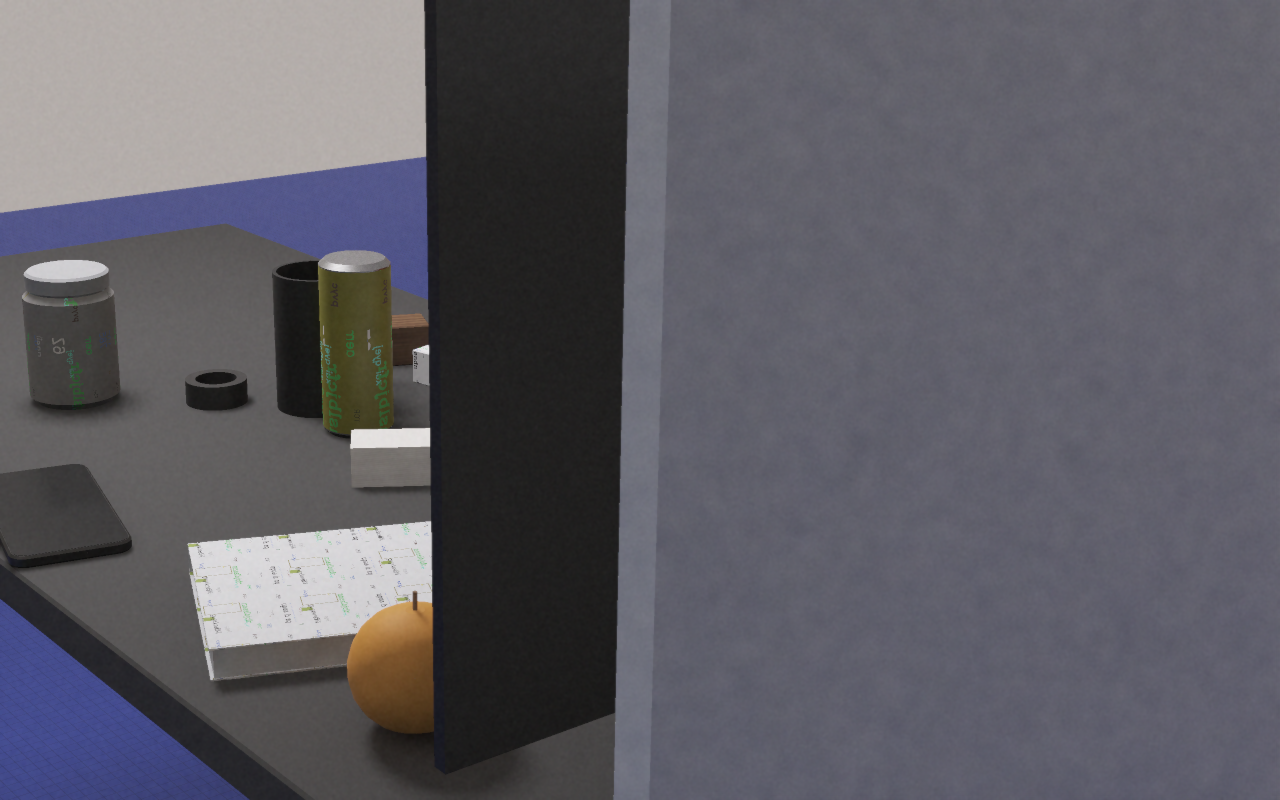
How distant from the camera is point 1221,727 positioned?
3.163 feet

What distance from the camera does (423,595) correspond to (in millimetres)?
1102

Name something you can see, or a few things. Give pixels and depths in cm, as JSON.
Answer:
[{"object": "jar", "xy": [70, 334], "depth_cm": 143.7}, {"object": "can", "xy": [356, 341], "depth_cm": 138.5}]

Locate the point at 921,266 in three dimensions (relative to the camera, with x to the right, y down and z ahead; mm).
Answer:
(106, -50, 713)

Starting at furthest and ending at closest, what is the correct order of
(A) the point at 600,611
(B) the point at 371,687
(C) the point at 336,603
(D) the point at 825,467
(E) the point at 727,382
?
(C) the point at 336,603 > (B) the point at 371,687 > (A) the point at 600,611 > (D) the point at 825,467 > (E) the point at 727,382

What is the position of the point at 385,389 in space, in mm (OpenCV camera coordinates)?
(-190, -8, 1410)

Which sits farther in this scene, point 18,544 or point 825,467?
point 18,544

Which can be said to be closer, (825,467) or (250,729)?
(825,467)

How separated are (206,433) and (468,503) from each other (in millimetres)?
703

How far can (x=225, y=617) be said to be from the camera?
1068 mm

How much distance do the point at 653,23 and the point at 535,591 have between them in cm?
28.3

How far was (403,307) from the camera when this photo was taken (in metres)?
1.759

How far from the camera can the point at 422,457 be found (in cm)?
131.8

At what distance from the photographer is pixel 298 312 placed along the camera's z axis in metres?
1.430

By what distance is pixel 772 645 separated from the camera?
0.713 m

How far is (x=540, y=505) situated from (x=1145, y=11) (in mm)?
319

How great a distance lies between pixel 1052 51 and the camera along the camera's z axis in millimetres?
732

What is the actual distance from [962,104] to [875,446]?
0.133 metres
